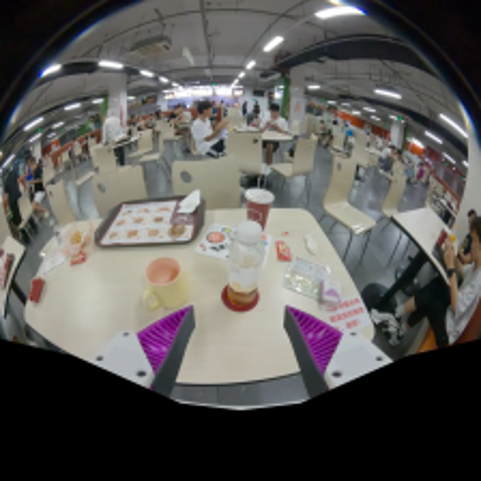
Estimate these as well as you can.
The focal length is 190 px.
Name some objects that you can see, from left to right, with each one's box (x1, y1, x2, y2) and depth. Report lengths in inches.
beige chair: [90, 144, 118, 174]; 69.4 in
beige chair: [92, 165, 148, 219]; 32.6 in
brown serving tray: [94, 195, 206, 249]; 25.3 in
beige chair: [131, 129, 155, 159]; 110.0 in
yellow mug: [142, 258, 189, 311]; 17.2 in
beige chair: [172, 159, 240, 210]; 34.9 in
crumpled white napkin: [178, 189, 200, 215]; 27.7 in
clear plastic bottle: [228, 221, 264, 307]; 12.2 in
beige chair: [228, 131, 264, 176]; 69.8 in
red paper cup: [245, 189, 275, 230]; 21.9 in
beige chair: [273, 140, 316, 206]; 70.8 in
red sauce packet: [275, 240, 292, 262]; 22.1 in
beige chair: [320, 157, 376, 262]; 59.5 in

